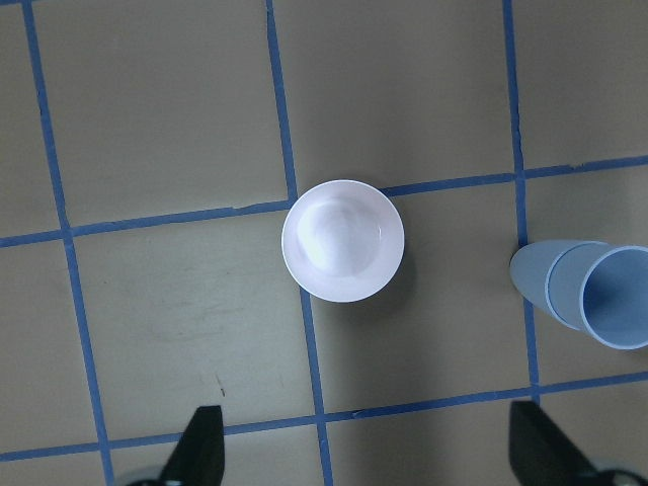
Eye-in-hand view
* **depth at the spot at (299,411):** 52 centimeters.
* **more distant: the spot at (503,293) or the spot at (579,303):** The spot at (503,293).
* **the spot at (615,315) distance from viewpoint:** 40 centimeters.
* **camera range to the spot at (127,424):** 51 centimeters.
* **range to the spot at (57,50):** 47 centimeters.
